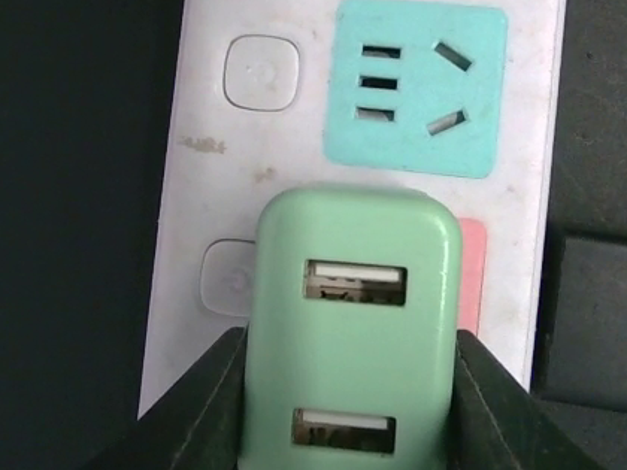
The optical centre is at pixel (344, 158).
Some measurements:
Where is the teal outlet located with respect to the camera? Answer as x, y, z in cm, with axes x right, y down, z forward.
[1.4, -1.4, 11.4]
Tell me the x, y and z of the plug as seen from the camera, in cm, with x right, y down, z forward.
[0.0, 2.6, 7.9]
